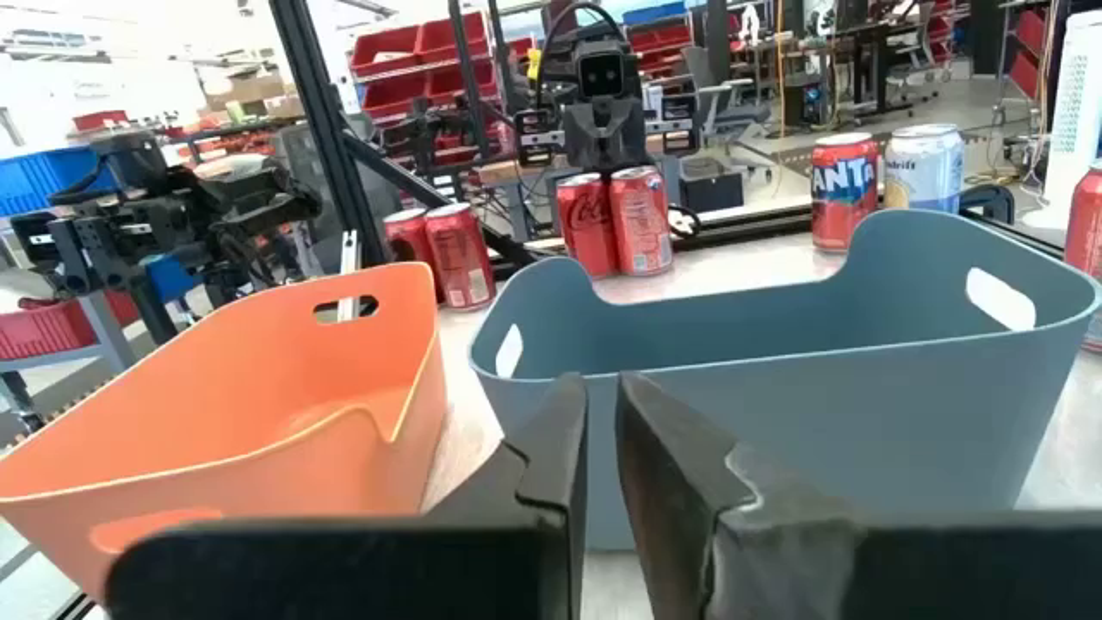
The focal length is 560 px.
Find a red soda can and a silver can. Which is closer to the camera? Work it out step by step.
Red soda can: at (579, 192), depth ≈ 65.9 cm
Silver can: at (923, 155), depth ≈ 54.4 cm
Compare the depths: 54.4 < 65.9
Answer: silver can
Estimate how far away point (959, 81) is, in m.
4.934
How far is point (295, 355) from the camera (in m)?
0.523
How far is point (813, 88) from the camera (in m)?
4.776
